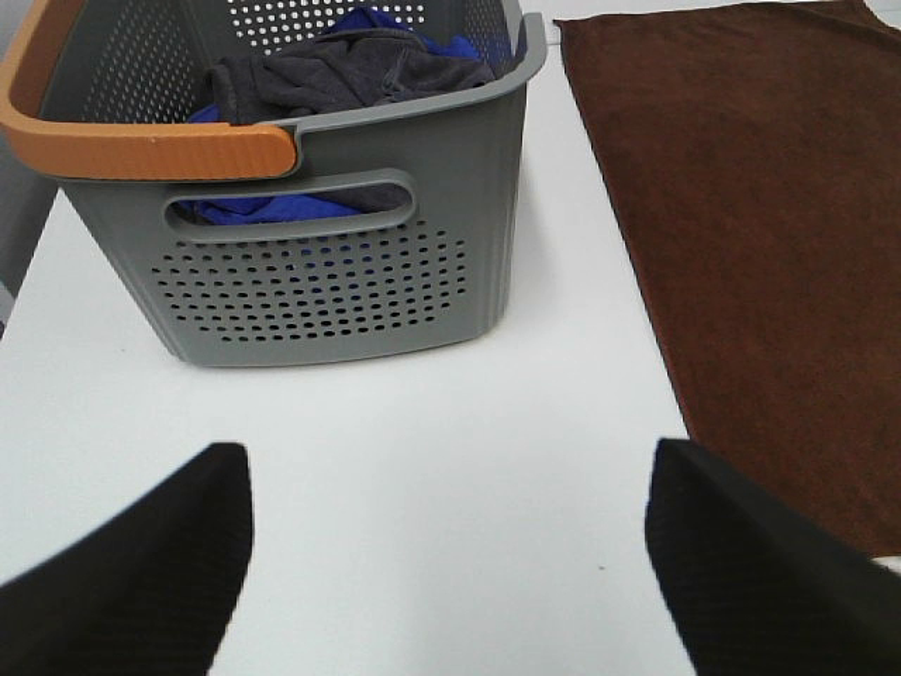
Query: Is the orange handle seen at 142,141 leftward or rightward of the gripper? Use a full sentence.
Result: Horizontally, the orange handle seen at 142,141 is offset from the gripper to the left.
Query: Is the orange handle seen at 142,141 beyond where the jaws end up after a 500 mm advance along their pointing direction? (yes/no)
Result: No.
